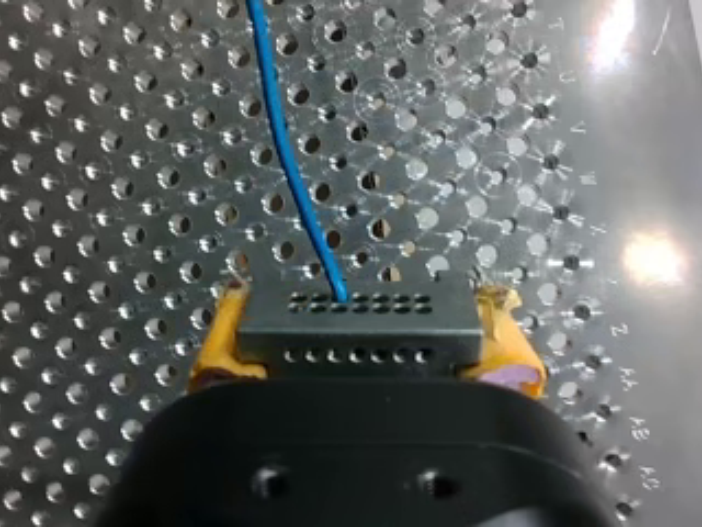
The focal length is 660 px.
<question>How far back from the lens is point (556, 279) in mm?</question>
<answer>272</answer>
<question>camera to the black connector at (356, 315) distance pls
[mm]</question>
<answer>114</answer>
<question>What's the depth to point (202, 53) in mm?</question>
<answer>277</answer>
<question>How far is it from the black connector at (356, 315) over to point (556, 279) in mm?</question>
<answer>179</answer>
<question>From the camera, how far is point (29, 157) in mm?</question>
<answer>287</answer>
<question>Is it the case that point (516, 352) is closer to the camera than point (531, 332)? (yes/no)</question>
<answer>yes</answer>
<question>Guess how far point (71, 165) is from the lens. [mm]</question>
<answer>283</answer>
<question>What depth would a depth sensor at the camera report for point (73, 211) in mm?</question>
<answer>283</answer>
